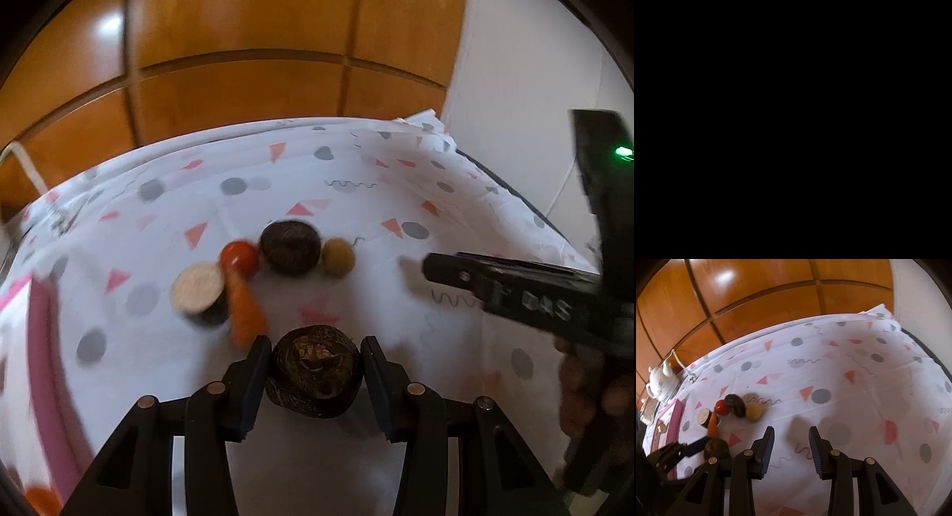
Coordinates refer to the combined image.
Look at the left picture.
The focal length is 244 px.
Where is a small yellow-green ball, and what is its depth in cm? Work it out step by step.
Position in the image: (338, 256)
Opposite edges: (336, 277), (340, 238)
Apparent size = √((340 − 336)² + (277 − 238)²) = 39 px
True size ≈ 2.9 cm
Depth = focal length × true size ÷ apparent size = 244 × 2.9 ÷ 39 = 18.1 cm
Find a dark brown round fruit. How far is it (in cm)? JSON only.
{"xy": [318, 371], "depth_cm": 9.8}
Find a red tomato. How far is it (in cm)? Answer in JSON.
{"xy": [240, 258], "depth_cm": 15.8}
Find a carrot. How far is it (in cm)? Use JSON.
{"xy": [244, 313], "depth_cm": 13.1}
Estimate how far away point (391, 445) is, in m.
0.10
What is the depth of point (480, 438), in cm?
4.8
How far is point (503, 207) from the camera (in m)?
0.32
